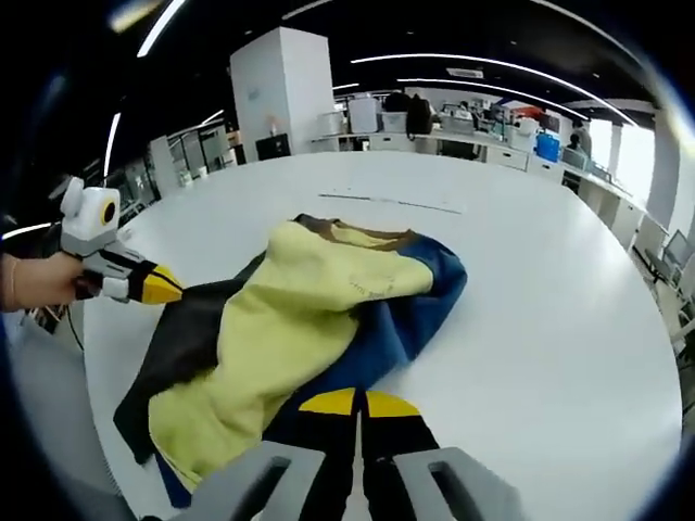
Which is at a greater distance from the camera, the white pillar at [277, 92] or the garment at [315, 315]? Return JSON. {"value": "white pillar"}
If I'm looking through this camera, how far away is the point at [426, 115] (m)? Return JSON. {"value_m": 1.689}
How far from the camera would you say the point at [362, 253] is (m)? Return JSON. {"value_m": 0.213}
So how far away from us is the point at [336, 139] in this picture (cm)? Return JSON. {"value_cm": 255.1}
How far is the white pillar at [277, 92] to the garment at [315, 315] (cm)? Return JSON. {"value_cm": 296.2}
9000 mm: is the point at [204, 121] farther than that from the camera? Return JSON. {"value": false}
